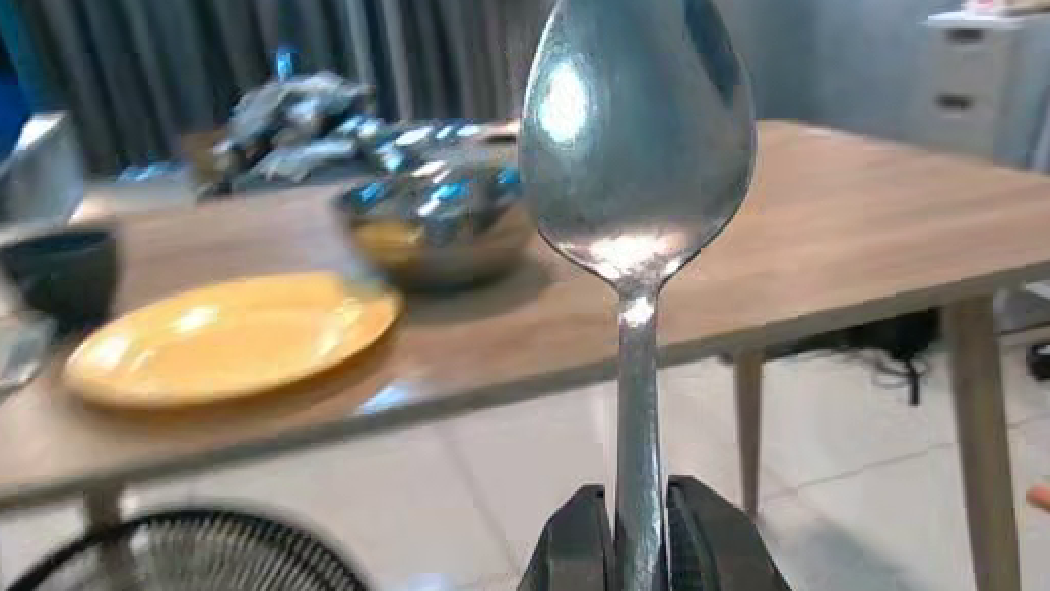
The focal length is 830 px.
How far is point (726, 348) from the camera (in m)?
0.503
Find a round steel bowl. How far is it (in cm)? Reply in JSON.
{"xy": [478, 232], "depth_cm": 56.0}
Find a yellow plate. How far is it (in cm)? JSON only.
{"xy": [179, 350], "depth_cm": 52.6}
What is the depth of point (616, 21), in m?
0.134
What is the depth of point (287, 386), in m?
0.468
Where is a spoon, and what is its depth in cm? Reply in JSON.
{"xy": [640, 114], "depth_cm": 13.3}
